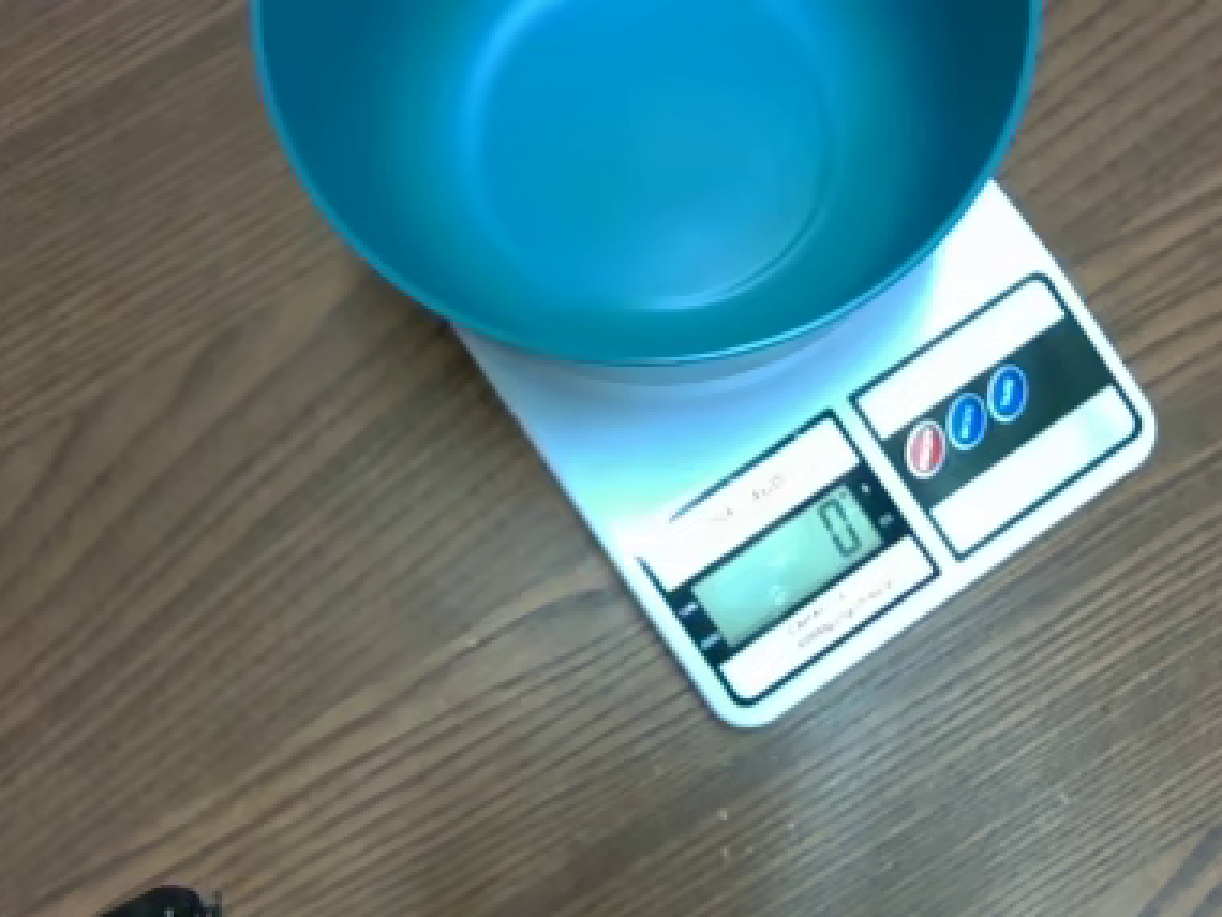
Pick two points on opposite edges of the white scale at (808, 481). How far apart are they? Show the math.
Real size ~ 15.1 cm
Opposite edges: (600, 540), (1041, 244)
Size in the image = sqrt((1041 - 600)**2 + (540 - 244)**2) = 531 px
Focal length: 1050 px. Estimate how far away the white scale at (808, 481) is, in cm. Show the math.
Distance = focal length * real size / size in the image = 1050 * 15.1 / 531 = 29.9 cm
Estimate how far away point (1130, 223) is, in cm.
32.2
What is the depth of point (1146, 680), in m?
0.304
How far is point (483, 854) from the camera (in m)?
0.295
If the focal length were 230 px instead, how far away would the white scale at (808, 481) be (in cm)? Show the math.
Distance = focal length * real size / size in the image = 230 * 15.1 / 531 = 6.5 cm
